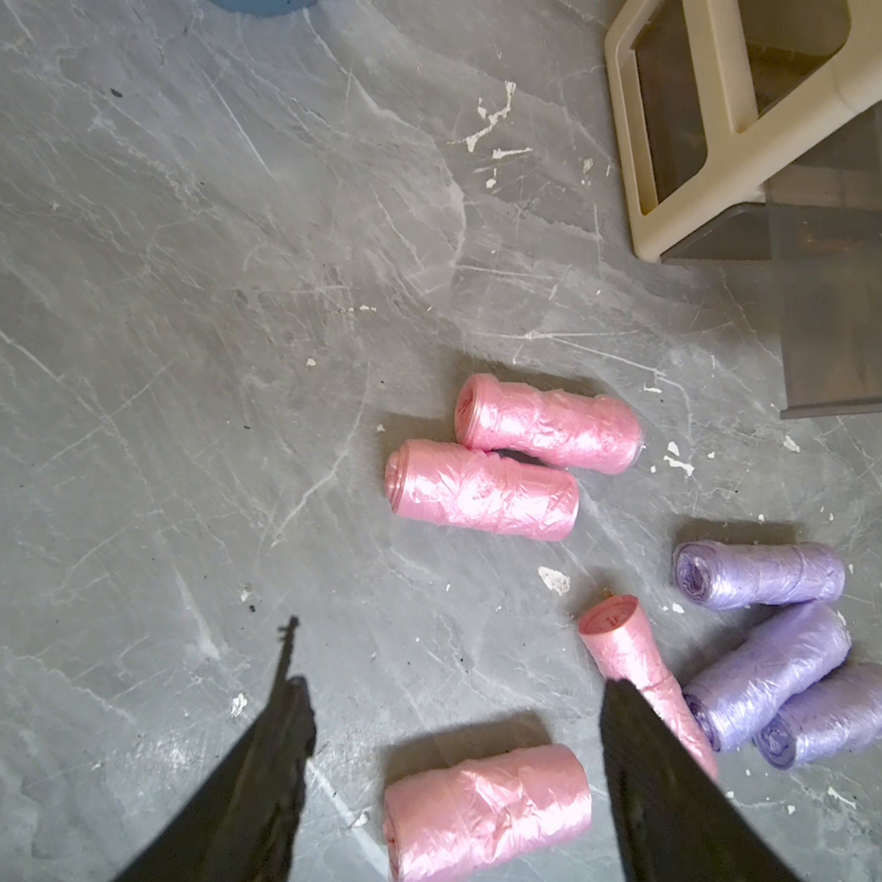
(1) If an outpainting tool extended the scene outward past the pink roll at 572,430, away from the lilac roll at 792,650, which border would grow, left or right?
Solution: left
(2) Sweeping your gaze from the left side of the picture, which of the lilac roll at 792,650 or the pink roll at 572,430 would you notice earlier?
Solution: the pink roll
